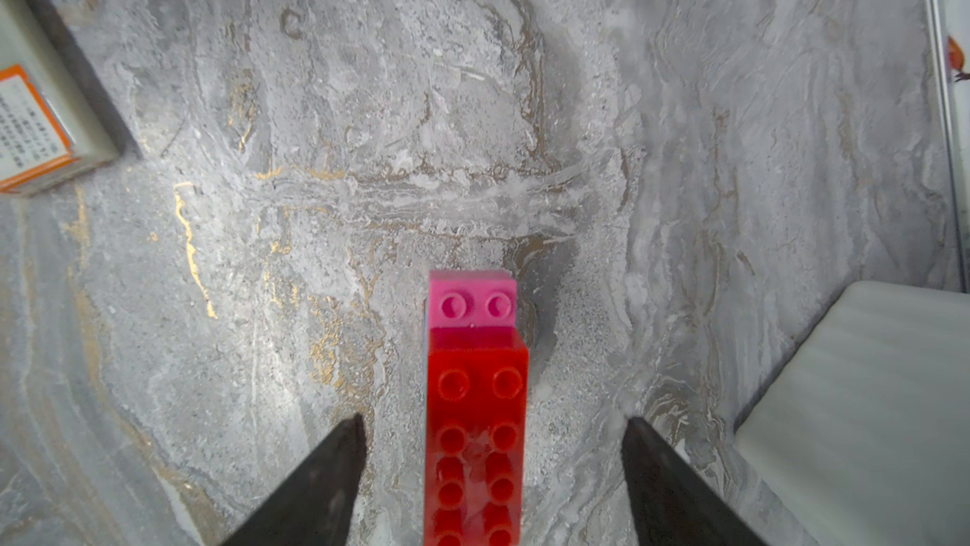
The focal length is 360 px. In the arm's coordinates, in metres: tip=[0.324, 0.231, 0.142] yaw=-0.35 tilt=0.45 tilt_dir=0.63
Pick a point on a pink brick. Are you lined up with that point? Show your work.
Pink brick: pixel (474, 298)
Where the gripper would land: (486, 412)
Error right in the picture ≈ 0.000 m
Error up in the picture ≈ 0.028 m
Picture right, in the arm's axes = (cos(yaw), sin(yaw)) = (cos(-0.35), sin(-0.35)) = (0.939, -0.343)
Picture up, in the arm's axes = (-sin(yaw), cos(yaw)) = (0.343, 0.939)
Move = error right × picture right + error up × picture up = 0.000 × (0.939, -0.343) + 0.028 × (0.343, 0.939) = (0.010, 0.026) m
Target = tip + move = (0.324, 0.231) + (0.010, 0.026) = (0.334, 0.257) m
Distance to move = √(0.010² + 0.026²) = 0.028 m
Lined up (within 0.02 m)? 0.028 ≥ 0.02, so no
